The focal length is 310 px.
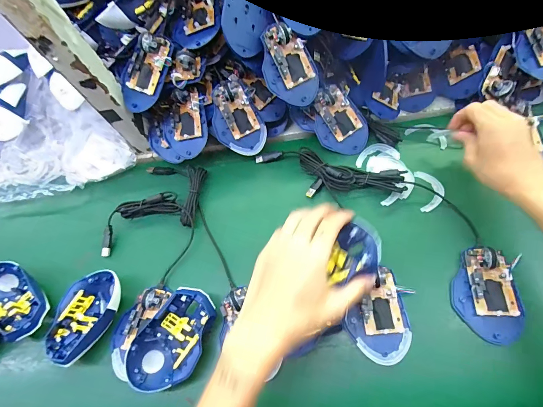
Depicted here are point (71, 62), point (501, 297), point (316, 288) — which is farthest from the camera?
point (71, 62)

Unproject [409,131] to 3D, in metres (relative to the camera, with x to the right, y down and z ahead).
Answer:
(0.215, -0.111, 0.468)

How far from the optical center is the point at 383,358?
1.154ft

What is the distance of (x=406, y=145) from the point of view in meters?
0.468

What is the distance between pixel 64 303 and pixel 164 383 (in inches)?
7.01

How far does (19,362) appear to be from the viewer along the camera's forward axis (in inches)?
17.11

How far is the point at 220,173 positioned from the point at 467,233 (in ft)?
1.204

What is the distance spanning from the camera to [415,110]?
0.483 metres

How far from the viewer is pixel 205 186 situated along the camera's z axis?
49.3 centimetres

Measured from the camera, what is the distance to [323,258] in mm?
284

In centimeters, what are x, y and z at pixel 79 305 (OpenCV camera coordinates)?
(-25.9, 13.8, 42.9)

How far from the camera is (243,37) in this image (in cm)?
41.3

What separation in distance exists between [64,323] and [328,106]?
18.64 inches

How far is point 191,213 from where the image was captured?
18.10 inches

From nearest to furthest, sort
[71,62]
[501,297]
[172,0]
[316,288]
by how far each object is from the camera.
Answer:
[316,288] → [501,297] → [71,62] → [172,0]

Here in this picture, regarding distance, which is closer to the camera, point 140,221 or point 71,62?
point 71,62

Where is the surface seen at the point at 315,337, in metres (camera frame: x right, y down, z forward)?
(0.052, 0.153, 0.351)

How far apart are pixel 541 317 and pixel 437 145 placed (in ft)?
0.836

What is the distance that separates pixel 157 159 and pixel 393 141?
39.7 cm

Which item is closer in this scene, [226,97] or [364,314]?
[364,314]

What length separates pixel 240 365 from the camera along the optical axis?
261mm

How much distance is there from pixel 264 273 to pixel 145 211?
0.895ft
